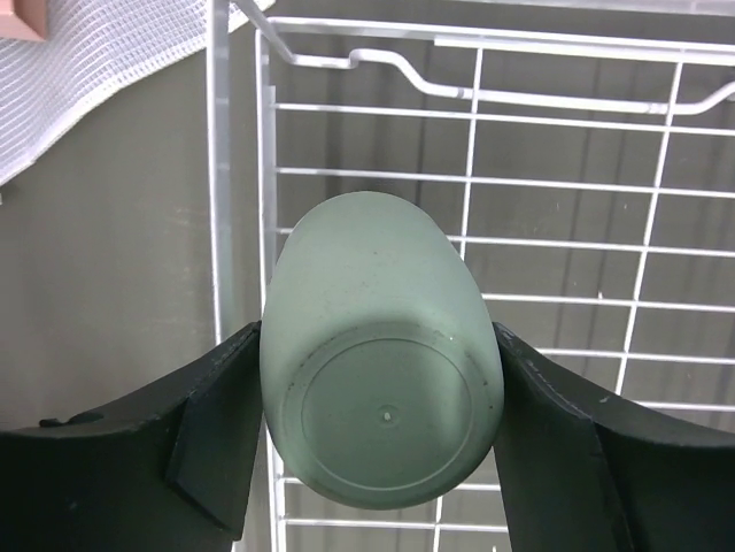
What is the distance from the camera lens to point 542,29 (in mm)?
217

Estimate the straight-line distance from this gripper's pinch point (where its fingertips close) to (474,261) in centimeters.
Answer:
11.6

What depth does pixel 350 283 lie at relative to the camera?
10.0cm

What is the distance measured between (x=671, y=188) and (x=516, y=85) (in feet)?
0.332

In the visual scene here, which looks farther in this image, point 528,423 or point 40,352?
point 40,352

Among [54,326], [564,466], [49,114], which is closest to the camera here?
[564,466]

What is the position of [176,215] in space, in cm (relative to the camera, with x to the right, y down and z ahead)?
(-10.6, -3.3, 24.1)

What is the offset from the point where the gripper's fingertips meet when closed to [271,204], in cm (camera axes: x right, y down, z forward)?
(-5.5, -5.8, 9.0)

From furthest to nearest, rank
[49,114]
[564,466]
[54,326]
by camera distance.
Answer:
1. [54,326]
2. [49,114]
3. [564,466]

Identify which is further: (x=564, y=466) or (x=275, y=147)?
(x=275, y=147)

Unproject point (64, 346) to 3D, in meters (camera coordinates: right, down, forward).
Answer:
(-0.181, 0.041, 0.261)

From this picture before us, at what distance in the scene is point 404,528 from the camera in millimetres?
293

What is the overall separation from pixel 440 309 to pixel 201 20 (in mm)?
203

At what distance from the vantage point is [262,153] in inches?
8.99

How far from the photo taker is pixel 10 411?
0.272 metres

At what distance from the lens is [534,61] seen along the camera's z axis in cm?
22.0

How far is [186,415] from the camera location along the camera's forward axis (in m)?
0.084

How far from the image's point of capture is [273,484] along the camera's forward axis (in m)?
0.226

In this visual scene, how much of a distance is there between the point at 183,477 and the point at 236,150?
18.5 cm

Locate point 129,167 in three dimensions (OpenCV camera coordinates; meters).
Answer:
(-0.129, -0.058, 0.235)

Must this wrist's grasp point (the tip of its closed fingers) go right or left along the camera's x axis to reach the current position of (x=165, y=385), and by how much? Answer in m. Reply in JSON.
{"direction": "left", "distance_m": 0.044}

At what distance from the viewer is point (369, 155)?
0.233 m

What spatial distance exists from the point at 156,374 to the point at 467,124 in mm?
226

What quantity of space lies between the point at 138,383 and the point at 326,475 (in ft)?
0.695

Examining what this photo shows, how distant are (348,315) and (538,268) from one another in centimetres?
18.4

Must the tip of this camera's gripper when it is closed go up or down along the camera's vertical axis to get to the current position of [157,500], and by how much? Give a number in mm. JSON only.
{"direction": "down", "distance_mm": 18}

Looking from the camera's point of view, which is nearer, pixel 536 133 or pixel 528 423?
pixel 528 423
